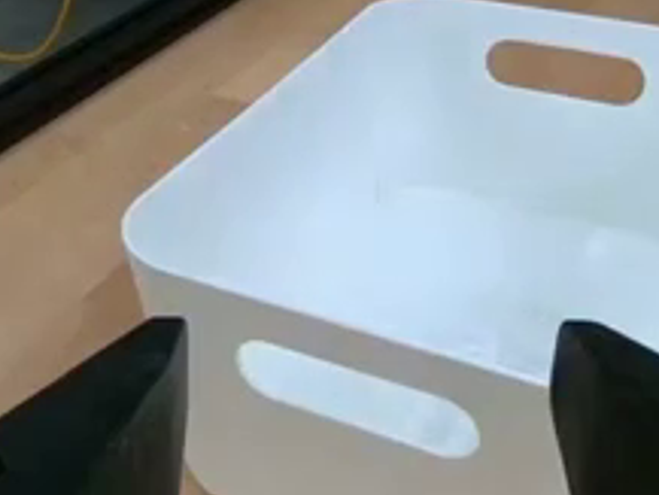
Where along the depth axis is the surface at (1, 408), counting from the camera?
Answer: I'd estimate 30.4 cm.
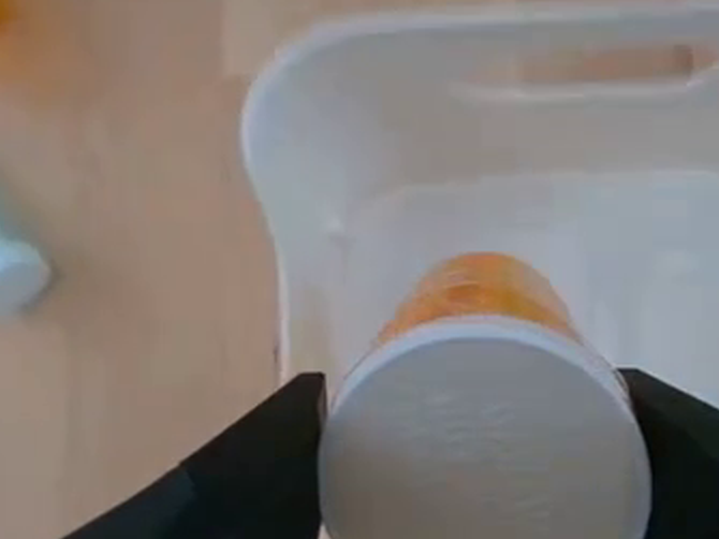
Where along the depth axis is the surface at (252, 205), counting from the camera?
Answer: I'd estimate 22.2 cm.
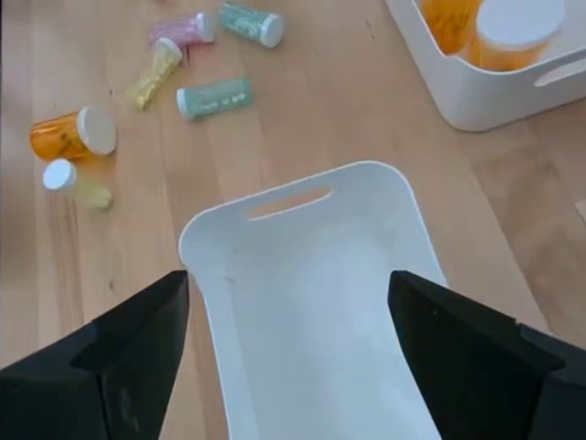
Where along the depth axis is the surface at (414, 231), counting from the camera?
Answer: I'd estimate 23.3 cm.
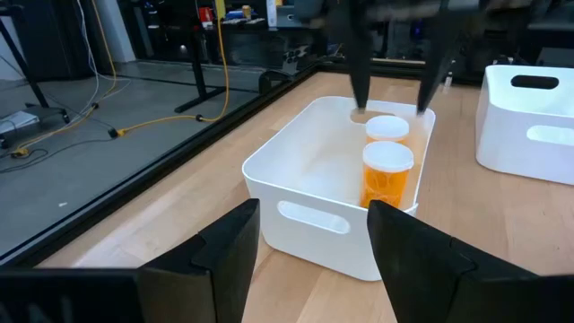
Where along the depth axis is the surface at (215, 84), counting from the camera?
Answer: I'd estimate 343.0 cm.
